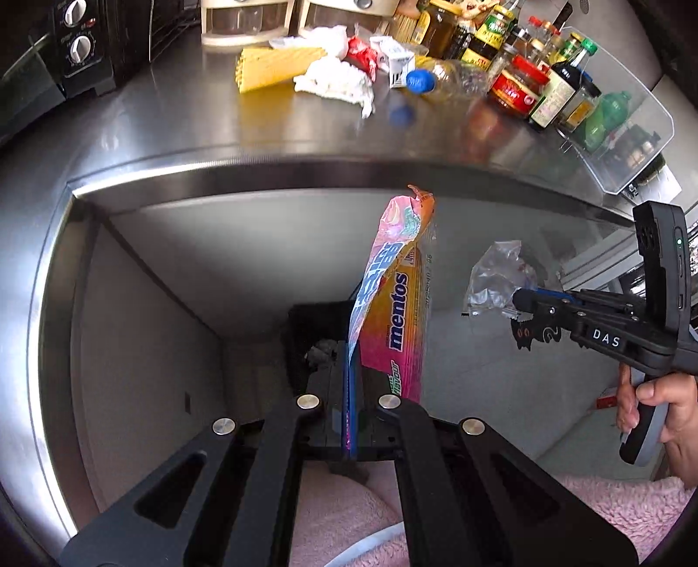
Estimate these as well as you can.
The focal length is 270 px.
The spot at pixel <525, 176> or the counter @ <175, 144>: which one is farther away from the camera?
The spot at pixel <525, 176>
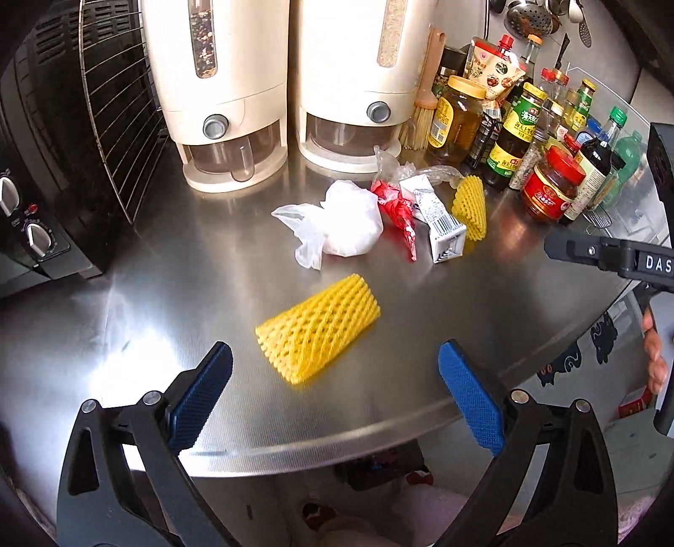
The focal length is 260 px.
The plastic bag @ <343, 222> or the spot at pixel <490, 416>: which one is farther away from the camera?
The plastic bag @ <343, 222>
